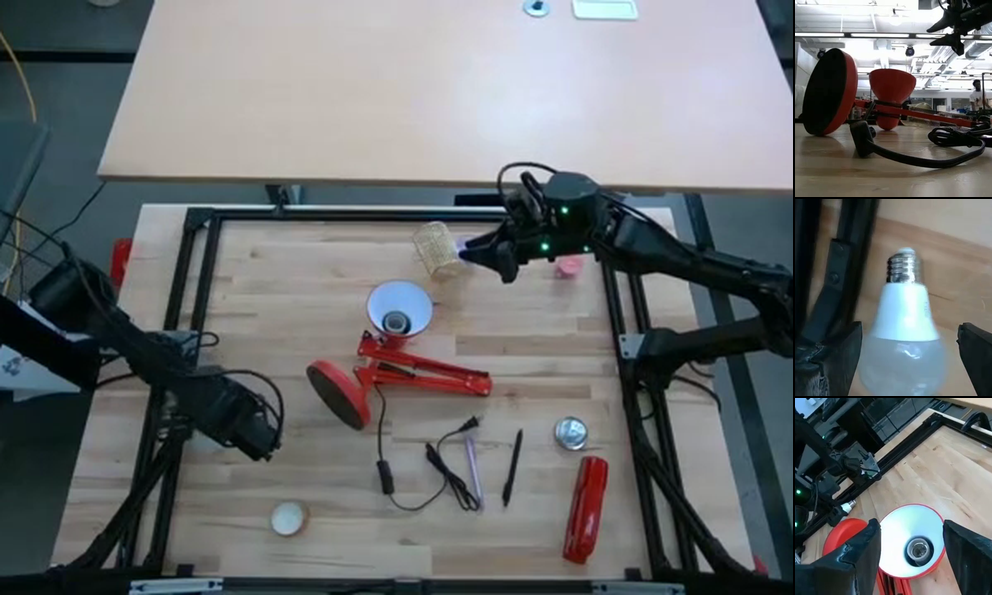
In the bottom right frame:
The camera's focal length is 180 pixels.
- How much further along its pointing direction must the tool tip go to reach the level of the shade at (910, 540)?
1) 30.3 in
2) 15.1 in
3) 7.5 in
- 3
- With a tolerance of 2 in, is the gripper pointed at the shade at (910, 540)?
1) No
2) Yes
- 1
